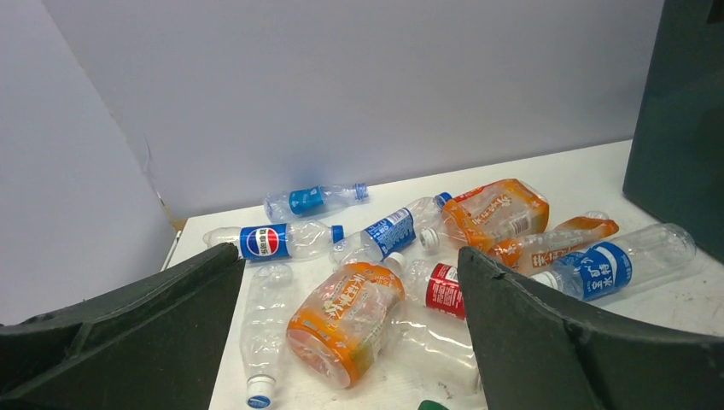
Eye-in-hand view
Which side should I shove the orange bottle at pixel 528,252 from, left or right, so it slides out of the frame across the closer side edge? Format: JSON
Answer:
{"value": "left"}
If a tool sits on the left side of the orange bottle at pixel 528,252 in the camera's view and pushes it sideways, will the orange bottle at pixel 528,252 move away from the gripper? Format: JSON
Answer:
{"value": "yes"}
